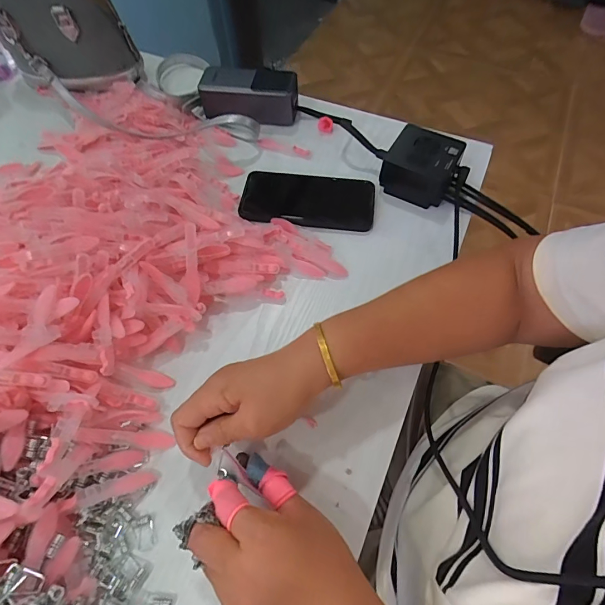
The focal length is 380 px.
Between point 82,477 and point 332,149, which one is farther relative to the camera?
point 332,149

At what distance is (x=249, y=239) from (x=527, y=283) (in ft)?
0.856

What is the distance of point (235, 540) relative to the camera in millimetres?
237

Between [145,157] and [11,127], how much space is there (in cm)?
24.2

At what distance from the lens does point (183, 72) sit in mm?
631

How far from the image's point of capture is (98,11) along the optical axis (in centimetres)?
50.7

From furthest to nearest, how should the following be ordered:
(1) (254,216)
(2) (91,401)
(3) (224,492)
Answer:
(1) (254,216) → (2) (91,401) → (3) (224,492)

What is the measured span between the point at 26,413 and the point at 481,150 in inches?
23.58

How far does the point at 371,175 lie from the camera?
485 millimetres

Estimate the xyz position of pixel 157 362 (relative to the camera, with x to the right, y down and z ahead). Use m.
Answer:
(-0.141, 0.058, 0.370)

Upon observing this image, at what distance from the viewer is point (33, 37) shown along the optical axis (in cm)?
51.5

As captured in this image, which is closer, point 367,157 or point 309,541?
point 309,541

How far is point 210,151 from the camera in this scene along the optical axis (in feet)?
1.689

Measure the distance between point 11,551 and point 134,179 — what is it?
356 millimetres

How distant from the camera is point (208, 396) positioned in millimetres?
277

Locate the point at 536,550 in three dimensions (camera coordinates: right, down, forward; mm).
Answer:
(130, 138, 211)

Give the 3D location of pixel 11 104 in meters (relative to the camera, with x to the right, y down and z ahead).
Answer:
(-0.436, -0.298, 0.571)

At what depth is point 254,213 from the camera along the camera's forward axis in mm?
447

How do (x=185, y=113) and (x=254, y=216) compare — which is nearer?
(x=254, y=216)

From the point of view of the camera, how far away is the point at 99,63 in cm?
54.0

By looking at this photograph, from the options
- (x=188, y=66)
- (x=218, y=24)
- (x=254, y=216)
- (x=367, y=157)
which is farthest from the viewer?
(x=218, y=24)

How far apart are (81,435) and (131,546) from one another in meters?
0.095

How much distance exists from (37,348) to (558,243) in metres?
0.429
